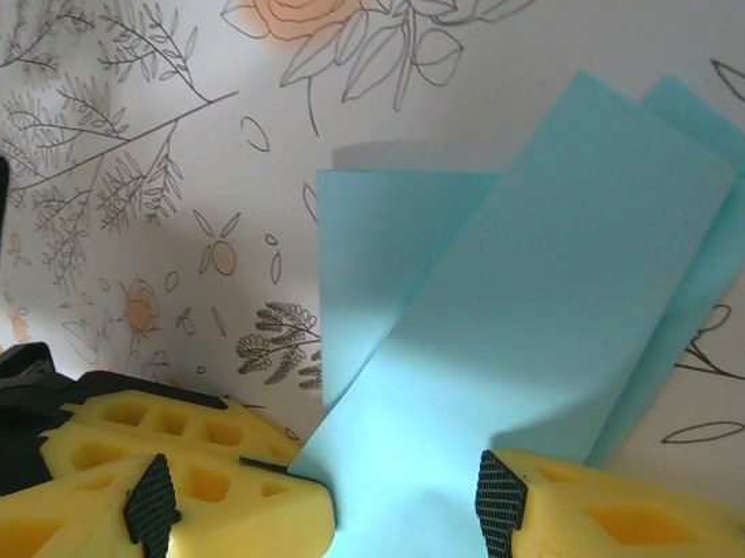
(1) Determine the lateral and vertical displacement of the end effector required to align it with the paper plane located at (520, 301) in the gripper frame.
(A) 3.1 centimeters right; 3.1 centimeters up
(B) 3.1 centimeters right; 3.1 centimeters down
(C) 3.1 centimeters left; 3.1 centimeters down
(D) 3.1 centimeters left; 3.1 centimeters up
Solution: (A) 3.1 centimeters right; 3.1 centimeters up
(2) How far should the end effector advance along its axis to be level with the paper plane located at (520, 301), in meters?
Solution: 0.006 meters
